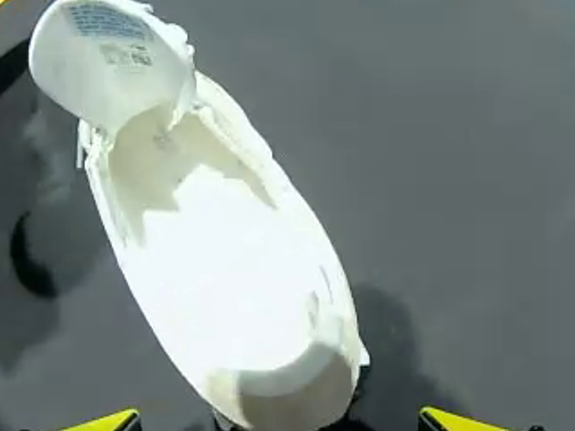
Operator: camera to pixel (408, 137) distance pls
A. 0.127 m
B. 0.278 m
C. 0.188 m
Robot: B
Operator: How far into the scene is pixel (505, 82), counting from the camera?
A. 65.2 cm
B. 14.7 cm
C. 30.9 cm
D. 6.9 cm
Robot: C
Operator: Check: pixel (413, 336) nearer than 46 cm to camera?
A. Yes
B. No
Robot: A
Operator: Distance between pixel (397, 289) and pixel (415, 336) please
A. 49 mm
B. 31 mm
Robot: B
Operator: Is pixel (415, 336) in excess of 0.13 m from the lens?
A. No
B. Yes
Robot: B
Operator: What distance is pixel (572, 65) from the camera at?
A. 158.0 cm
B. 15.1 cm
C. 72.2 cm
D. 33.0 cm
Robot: D
